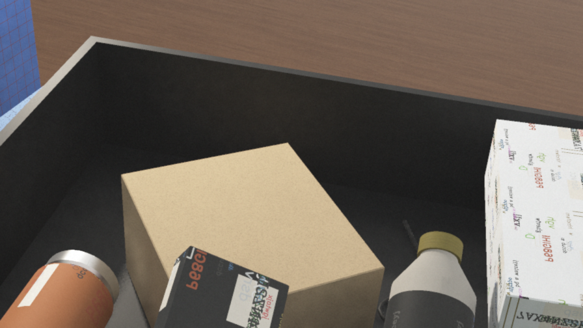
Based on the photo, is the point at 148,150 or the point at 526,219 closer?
the point at 526,219

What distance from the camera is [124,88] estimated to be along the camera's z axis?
764 mm

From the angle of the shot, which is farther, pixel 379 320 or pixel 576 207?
pixel 379 320

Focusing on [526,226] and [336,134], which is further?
[336,134]

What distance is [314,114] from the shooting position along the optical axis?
0.738m

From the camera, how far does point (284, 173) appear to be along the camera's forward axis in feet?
2.032

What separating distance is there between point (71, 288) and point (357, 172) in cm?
32.5

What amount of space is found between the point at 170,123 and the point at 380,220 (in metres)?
0.231

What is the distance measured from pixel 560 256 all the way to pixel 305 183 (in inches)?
7.93

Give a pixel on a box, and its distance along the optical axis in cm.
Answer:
(253,232), 55.7 cm

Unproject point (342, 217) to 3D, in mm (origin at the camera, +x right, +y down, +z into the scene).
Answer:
(38, 40, 579)

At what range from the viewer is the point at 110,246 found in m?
0.680

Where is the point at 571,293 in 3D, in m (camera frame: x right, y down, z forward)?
(0.171, 0.079, 0.474)

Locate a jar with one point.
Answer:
(66, 295)

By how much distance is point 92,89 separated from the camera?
0.750m

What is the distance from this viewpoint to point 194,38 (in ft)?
8.372

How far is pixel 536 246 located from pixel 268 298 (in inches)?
7.13

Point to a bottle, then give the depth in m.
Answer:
[433, 288], 0.489 m

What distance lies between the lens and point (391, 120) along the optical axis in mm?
726

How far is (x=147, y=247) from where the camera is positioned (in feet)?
1.838
